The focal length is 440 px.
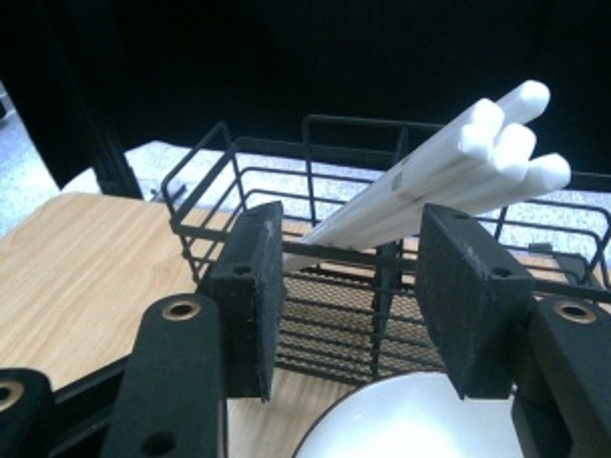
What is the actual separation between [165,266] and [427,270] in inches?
12.26

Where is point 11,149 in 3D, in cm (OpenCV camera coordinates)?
(-128.3, -34.7, 190.5)

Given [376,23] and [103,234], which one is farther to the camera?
[376,23]

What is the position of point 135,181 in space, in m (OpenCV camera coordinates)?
(-0.563, -0.157, 1.454)

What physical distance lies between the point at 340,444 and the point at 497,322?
0.107 meters

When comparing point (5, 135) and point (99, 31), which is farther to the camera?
point (5, 135)

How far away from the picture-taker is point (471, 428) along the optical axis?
159 mm

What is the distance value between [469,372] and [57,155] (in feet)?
4.718

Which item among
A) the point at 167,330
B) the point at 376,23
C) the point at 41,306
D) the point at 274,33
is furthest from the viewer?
the point at 274,33

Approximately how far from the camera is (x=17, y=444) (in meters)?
0.047

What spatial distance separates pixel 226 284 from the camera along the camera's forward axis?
0.070 m

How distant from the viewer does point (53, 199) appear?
1.519 feet

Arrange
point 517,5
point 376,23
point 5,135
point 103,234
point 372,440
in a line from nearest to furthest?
point 372,440 < point 103,234 < point 517,5 < point 376,23 < point 5,135

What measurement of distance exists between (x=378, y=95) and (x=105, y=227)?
2.840ft

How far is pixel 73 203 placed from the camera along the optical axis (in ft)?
1.489

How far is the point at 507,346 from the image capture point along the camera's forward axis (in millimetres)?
75

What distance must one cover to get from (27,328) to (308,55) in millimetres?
966

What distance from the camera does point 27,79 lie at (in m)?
1.137

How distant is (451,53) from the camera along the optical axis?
99.9 cm

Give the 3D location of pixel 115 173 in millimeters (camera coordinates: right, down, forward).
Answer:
(-598, -174, 1379)

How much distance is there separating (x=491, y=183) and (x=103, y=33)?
1381 mm

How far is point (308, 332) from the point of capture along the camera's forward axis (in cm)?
30.7

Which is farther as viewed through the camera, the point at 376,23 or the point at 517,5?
the point at 376,23
